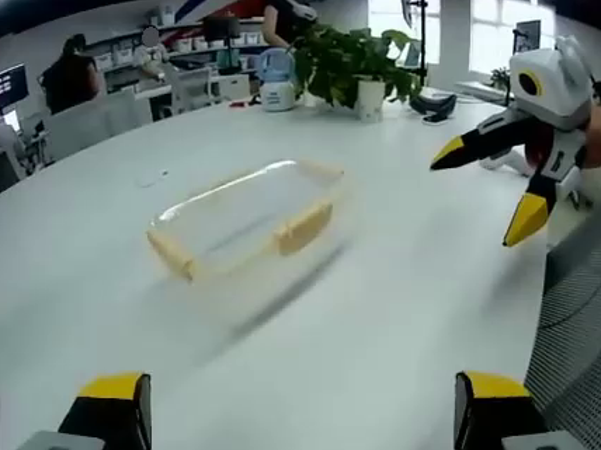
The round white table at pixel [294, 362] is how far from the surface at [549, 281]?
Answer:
About 309 mm, straight-line.
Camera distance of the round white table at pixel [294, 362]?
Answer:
I'd estimate 198 mm.
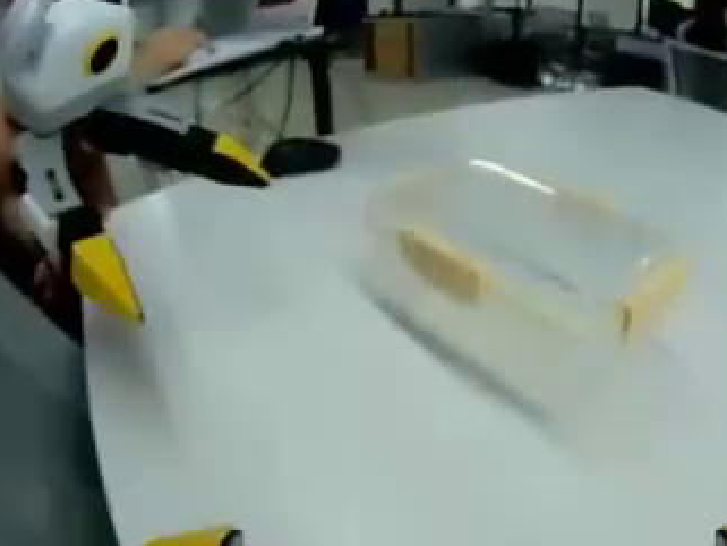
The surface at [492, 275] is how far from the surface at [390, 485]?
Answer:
About 109 mm, straight-line.
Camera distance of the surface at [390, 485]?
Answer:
I'd estimate 203 mm.
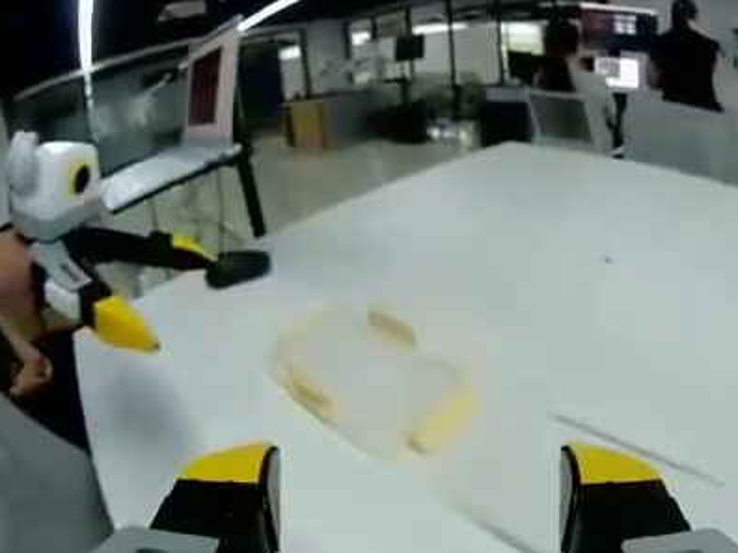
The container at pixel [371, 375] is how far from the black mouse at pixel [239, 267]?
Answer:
About 284 mm, straight-line.
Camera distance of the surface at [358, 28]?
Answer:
I'd estimate 4906 mm.
